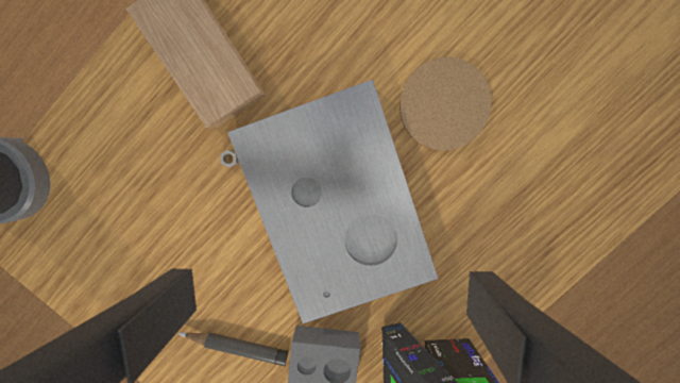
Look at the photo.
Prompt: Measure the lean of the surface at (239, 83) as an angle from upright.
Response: 90 degrees

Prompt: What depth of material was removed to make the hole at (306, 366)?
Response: 0.4 cm

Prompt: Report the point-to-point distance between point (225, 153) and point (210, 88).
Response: 6.4 cm

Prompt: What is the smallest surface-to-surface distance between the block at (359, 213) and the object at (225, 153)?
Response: 0.6 cm

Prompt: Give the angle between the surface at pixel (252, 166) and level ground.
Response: 0 degrees

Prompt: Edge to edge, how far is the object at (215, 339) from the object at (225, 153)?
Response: 18.8 cm

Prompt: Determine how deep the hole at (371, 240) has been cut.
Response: 0.9 cm

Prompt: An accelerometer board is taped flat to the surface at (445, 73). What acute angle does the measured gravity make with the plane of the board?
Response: 90 degrees

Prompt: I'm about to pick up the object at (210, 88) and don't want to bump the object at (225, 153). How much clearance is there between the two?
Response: 2.6 cm

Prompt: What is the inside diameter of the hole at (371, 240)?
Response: 5.4 cm

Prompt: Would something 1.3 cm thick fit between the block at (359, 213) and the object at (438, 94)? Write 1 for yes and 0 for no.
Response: 1

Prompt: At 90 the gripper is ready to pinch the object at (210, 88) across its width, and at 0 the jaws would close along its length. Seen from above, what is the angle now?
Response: 58 degrees

